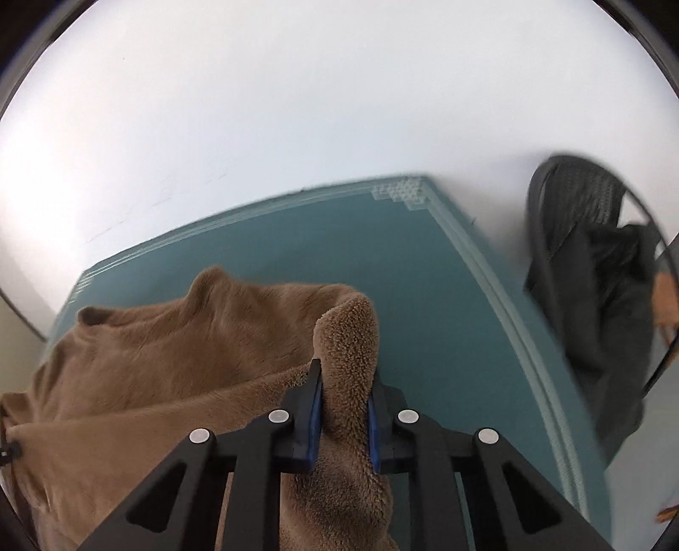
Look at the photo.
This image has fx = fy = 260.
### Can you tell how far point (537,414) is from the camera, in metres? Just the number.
0.142

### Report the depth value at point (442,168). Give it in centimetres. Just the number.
34.5

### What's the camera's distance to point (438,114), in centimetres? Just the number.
27.8

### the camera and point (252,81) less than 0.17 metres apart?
no

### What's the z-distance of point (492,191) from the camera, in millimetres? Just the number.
375

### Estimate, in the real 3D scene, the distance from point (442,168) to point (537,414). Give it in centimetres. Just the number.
34.8

